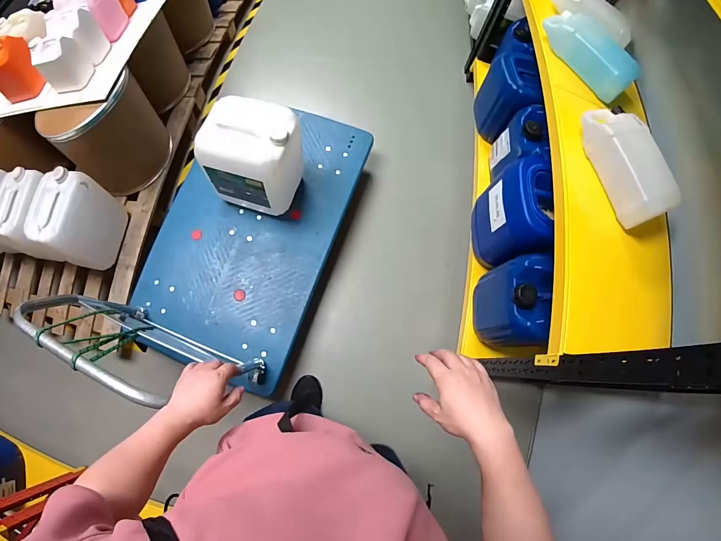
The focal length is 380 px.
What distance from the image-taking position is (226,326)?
1.250 metres

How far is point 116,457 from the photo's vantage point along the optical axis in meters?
0.342

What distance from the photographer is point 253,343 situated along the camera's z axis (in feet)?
4.087

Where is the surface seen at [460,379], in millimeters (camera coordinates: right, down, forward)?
(131, 137, 461)

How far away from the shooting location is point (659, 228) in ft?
2.551

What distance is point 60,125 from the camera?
34.58 inches

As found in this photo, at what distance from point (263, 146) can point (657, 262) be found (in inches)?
42.89

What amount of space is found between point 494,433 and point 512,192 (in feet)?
2.674

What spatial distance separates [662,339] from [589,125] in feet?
1.790

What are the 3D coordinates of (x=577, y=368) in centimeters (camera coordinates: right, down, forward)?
(40.5, 17.0, 59.8)

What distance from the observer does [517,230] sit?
106.0 centimetres

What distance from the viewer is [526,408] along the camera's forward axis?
4.734ft

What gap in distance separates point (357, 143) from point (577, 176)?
92.0cm

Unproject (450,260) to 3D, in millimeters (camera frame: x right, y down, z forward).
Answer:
(394, -48, 1632)

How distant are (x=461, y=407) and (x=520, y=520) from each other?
0.164 metres

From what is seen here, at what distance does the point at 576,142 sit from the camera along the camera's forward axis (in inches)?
31.22

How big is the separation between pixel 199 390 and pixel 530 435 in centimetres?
146.3

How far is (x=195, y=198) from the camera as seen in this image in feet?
4.441
